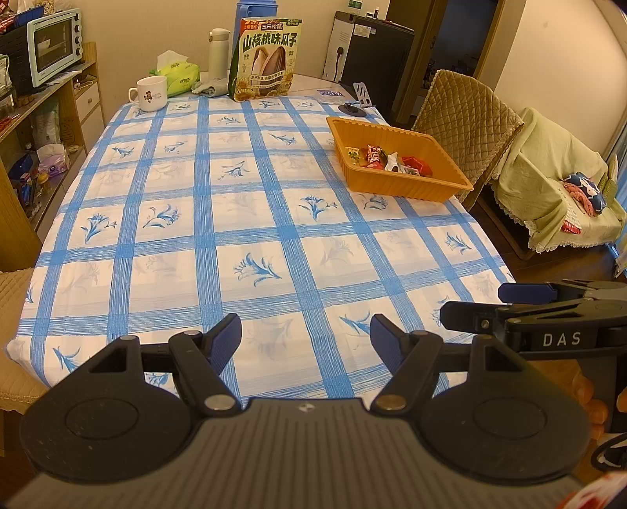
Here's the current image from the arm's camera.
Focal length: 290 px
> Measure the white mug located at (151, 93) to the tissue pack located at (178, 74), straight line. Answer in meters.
about 0.150 m
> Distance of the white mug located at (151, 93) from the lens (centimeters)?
about 59.8 cm
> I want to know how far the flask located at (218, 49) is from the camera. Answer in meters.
about 0.767 m
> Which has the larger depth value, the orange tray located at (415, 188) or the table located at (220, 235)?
the orange tray
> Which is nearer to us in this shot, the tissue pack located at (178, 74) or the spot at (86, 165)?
the spot at (86, 165)
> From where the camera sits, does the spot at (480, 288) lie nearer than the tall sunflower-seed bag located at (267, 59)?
yes
